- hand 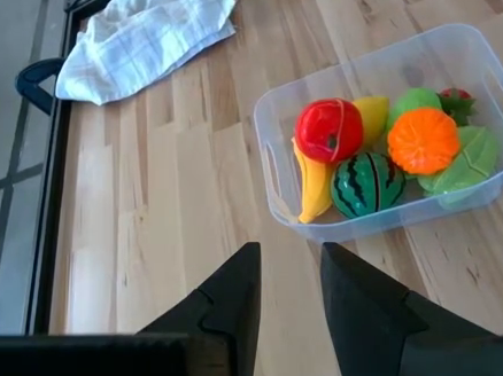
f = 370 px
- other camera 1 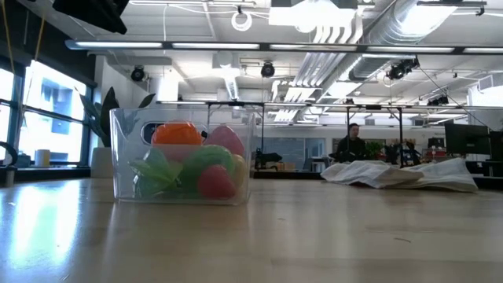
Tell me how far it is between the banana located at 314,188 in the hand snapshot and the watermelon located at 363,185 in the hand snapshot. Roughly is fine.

5cm

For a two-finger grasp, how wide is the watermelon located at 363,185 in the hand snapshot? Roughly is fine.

6cm

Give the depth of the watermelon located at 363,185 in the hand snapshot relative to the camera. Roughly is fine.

31cm

